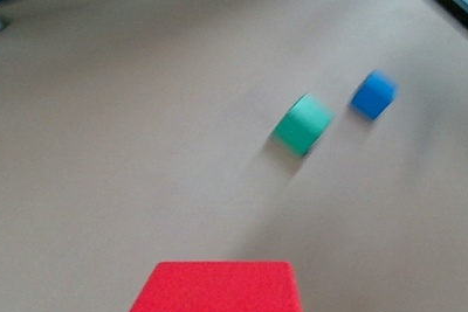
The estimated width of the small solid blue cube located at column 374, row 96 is 7.0 centimeters.
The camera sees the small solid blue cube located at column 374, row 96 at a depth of 70.2 centimeters.
